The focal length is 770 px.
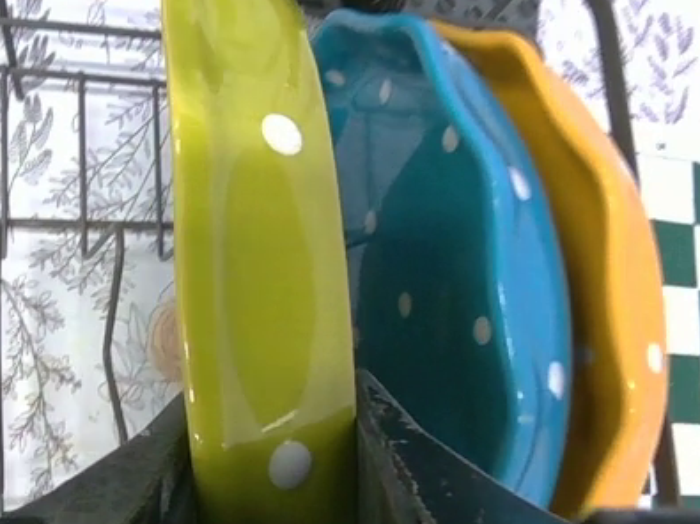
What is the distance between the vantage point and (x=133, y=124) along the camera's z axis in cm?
33.2

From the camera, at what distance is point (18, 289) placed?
30.0 centimetres

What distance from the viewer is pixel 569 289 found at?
177 millimetres

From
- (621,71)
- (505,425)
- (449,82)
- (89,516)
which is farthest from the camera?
(621,71)

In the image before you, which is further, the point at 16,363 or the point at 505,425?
the point at 16,363

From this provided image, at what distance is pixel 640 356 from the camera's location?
0.17m

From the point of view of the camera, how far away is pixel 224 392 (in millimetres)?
105

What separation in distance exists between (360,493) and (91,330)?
224 mm

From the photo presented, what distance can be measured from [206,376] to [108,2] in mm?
283

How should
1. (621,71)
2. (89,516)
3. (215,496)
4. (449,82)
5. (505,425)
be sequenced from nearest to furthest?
(89,516)
(215,496)
(505,425)
(449,82)
(621,71)

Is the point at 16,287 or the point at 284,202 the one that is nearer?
the point at 284,202

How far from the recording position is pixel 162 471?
89 millimetres

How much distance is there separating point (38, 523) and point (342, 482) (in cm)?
5.2

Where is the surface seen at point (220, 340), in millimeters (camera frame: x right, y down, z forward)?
(-18, 11, 106)

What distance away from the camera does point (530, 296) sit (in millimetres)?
156

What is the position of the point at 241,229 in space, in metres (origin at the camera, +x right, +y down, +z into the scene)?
(-0.016, -0.005, 0.109)

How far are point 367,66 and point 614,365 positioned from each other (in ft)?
0.35

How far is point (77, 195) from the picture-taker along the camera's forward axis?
317 millimetres

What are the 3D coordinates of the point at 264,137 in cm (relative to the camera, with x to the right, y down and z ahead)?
(-1.3, -1.8, 11.4)

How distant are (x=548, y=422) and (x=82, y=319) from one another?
21.4 cm

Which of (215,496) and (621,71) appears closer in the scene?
(215,496)

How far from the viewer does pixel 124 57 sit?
1.105 ft

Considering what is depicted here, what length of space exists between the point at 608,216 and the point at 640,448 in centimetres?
5.0
